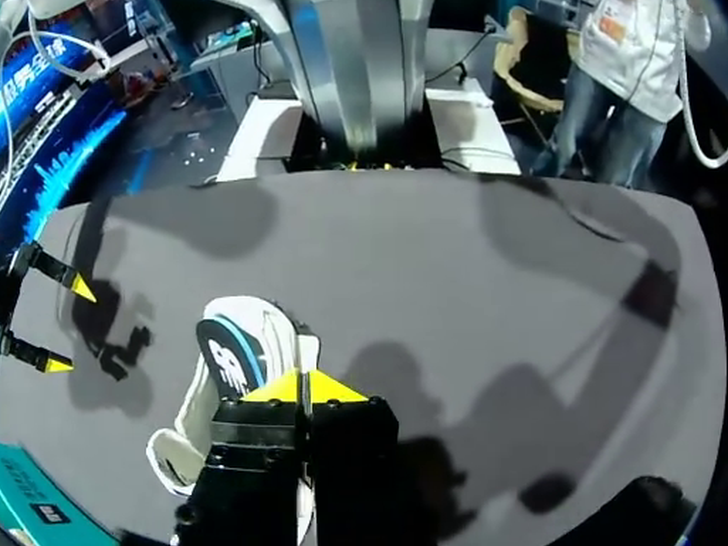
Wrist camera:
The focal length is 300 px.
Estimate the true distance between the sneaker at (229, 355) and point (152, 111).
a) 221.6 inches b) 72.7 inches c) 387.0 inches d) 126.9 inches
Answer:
d)
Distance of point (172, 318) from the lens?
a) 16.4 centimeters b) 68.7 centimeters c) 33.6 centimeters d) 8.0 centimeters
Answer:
c)
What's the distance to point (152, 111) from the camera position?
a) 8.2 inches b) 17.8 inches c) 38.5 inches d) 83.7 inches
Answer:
d)
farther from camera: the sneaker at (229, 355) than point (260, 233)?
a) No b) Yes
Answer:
a)
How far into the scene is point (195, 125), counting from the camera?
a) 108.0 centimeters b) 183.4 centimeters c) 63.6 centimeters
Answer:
b)
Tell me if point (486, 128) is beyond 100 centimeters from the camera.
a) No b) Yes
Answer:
a)
